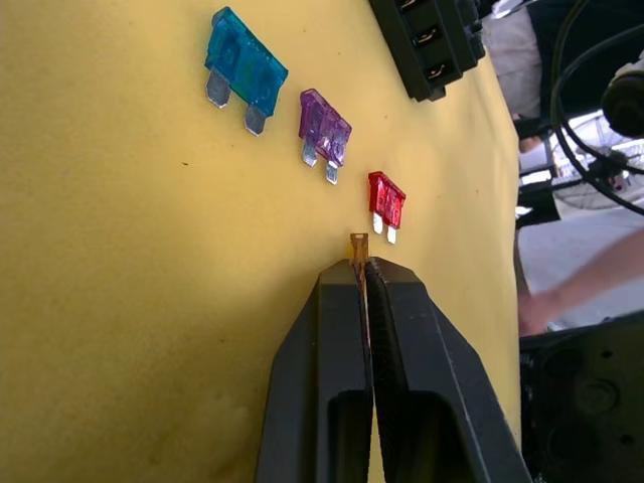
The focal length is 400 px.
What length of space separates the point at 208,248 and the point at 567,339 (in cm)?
32.0

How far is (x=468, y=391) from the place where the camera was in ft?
0.20

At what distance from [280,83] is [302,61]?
2.2 centimetres

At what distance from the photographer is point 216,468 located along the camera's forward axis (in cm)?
6.5

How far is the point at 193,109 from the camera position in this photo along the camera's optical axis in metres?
0.08

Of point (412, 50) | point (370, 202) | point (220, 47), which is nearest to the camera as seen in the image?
point (220, 47)

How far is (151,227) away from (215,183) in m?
0.02

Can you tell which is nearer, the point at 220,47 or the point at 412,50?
the point at 220,47

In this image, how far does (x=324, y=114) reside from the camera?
11.0 cm

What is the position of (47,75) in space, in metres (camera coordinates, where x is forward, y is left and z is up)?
(0.056, 0.039, 0.023)

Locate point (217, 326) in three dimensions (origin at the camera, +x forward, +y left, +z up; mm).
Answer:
(70, 19, -16)

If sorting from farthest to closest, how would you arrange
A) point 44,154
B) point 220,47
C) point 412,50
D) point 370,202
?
point 412,50
point 370,202
point 220,47
point 44,154

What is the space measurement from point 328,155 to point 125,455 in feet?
0.27

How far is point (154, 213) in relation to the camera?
66 millimetres

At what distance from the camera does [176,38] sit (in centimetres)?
7.7

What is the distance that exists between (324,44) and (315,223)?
0.205ft

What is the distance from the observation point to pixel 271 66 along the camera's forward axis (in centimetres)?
9.3

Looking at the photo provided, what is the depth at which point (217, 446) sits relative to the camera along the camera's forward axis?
0.07m

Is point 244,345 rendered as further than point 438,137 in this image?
No

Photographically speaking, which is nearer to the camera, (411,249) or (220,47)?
(220,47)

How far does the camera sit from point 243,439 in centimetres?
7.0

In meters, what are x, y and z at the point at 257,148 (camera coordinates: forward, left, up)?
(0.089, 0.015, 0.020)

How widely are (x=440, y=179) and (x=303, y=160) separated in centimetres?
11.4
